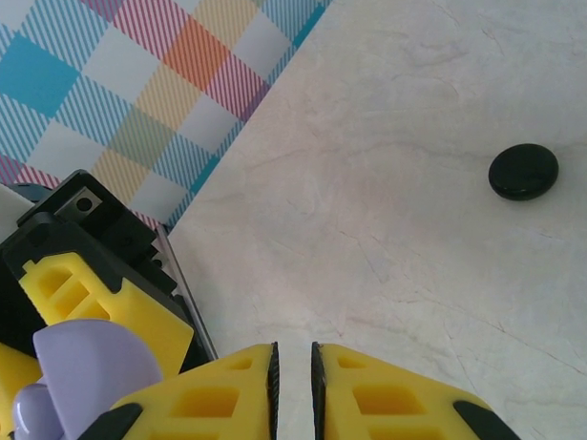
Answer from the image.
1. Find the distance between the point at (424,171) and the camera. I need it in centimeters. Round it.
Around 39cm
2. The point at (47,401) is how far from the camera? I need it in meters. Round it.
Around 0.09m
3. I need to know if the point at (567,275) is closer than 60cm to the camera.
Yes
